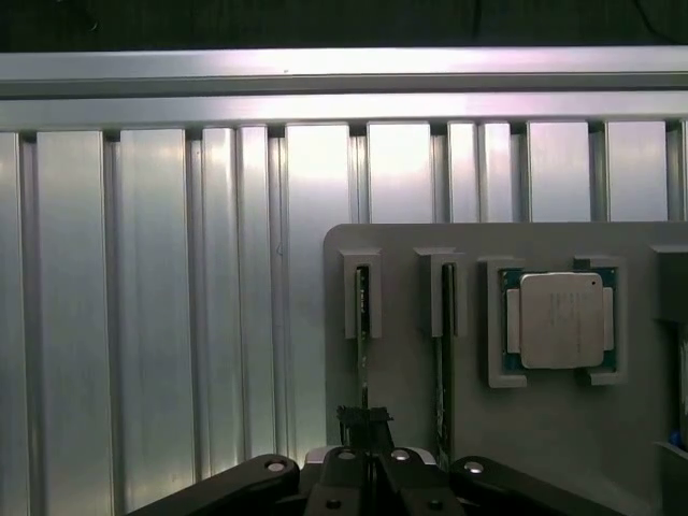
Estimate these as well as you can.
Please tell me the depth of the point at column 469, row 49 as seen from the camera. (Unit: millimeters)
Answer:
210
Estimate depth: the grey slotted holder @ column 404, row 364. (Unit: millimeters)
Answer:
198
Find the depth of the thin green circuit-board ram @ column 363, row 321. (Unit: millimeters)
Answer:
179
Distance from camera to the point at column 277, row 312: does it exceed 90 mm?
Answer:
Yes
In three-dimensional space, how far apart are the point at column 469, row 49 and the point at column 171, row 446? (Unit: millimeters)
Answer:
244
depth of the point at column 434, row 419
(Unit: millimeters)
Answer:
199
